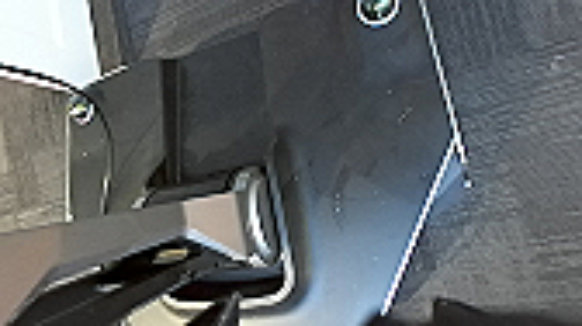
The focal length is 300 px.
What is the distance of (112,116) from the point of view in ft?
1.813

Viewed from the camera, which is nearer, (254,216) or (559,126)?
(254,216)

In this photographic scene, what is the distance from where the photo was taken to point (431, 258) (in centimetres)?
64.9

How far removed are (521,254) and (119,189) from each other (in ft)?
2.544

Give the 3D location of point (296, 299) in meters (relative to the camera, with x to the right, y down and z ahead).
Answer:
(0.018, 0.178, 0.401)

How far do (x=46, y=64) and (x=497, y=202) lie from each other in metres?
1.045

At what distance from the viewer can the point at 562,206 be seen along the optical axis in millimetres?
573

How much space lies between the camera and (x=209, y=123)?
1.697 ft

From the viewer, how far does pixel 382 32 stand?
40.3 cm

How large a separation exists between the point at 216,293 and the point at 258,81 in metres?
0.337

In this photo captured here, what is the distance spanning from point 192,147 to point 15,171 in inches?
38.25

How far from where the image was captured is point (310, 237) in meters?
0.405

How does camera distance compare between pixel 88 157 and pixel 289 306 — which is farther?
pixel 88 157

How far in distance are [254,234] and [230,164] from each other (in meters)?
0.170

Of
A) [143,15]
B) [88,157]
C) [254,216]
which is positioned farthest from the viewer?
[143,15]

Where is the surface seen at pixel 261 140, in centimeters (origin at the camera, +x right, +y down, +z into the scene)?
(-3.3, -4.0, 47.5)

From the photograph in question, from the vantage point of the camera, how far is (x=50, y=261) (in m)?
0.163

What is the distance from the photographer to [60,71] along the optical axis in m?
0.736

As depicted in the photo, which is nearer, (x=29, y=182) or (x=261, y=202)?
(x=261, y=202)

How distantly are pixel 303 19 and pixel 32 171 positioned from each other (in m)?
1.103

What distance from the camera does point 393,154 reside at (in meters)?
0.385

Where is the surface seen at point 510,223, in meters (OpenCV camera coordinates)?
(0.456, 0.116, 0.600)

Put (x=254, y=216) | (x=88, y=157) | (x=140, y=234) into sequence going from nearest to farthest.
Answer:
1. (x=140, y=234)
2. (x=254, y=216)
3. (x=88, y=157)
